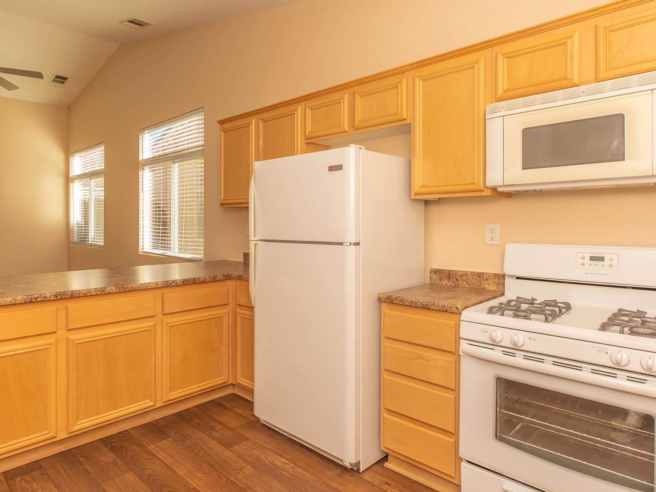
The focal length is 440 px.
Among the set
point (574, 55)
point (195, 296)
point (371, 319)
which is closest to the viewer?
point (574, 55)

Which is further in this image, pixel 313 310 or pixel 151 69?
pixel 151 69

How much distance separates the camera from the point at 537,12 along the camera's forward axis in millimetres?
2365

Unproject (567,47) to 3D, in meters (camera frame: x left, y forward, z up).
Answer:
(-1.03, 2.04, 0.86)

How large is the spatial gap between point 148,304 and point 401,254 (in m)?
1.56

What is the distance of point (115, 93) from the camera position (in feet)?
19.6

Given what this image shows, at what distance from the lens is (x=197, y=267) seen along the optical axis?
3.59 meters

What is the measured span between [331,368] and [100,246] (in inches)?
209

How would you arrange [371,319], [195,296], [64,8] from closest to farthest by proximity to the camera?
[371,319], [195,296], [64,8]

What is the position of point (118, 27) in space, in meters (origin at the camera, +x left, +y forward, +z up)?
(2.40, 4.81, 2.50)

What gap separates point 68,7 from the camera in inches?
164

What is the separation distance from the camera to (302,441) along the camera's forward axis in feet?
8.33

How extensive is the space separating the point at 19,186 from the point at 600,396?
7.83 metres

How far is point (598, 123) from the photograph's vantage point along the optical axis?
1.95 metres

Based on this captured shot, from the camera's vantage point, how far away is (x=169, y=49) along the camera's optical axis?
16.2 ft

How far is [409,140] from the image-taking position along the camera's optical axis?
2860mm

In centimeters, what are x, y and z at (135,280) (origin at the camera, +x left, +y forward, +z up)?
(121, 268, -22)

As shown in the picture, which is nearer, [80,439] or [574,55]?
[574,55]

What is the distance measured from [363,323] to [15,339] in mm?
1773

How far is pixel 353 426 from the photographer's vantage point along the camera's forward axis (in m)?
2.31

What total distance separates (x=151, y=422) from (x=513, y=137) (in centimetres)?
266

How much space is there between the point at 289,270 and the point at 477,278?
3.49 feet

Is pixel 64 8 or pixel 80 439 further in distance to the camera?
pixel 64 8
